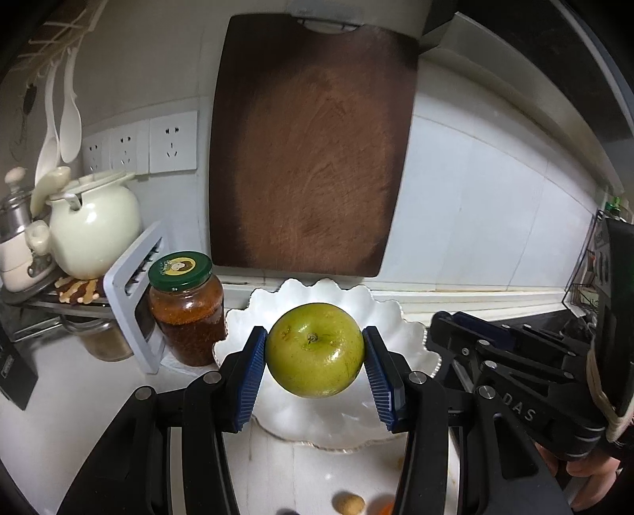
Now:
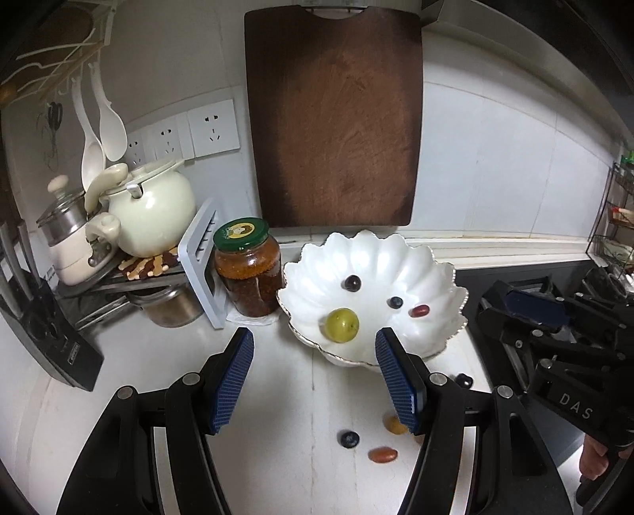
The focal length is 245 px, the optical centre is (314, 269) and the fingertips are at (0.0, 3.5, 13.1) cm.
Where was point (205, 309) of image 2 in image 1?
[134, 352]
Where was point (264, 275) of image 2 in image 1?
[202, 322]
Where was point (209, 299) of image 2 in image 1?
[138, 341]
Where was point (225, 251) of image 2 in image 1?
[158, 289]
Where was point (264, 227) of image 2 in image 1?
[207, 265]
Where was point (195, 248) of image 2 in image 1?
[125, 280]
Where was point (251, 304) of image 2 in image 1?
[185, 352]
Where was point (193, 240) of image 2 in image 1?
[124, 271]
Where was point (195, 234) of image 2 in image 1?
[127, 264]
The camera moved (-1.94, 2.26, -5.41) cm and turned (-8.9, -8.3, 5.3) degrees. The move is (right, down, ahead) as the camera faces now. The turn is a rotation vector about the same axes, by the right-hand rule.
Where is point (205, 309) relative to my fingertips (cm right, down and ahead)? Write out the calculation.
Same point in image 1: (134, 352)
Lens distortion: too large to triangulate
Depth by eye ≈ 32.5 cm
Right of the camera ≈ -15.7 cm
Down from the camera ≈ 5.9 cm
Offset = (right, down, depth) - fingertips = (-15.7, 5.9, 32.5) - (0.0, 3.5, 13.1) = (-15.7, 2.4, 19.4) cm
Between the fingers? no
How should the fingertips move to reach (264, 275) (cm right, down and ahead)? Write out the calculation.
Same point in image 1: (202, 322)
Lens distortion: too large to triangulate
Depth by eye ≈ 33.9 cm
Right of the camera = (x - centre x) × depth / focal length = (264 - 314) × 33.9 / 245 = -6.9 cm
Down from the camera = (y - centre y) × depth / focal length = (275 - 269) × 33.9 / 245 = 0.8 cm
Offset = (right, down, depth) - fingertips = (-6.9, 0.8, 33.9) - (0.0, 3.5, 13.1) = (-6.9, -2.7, 20.8) cm
Between the fingers? no
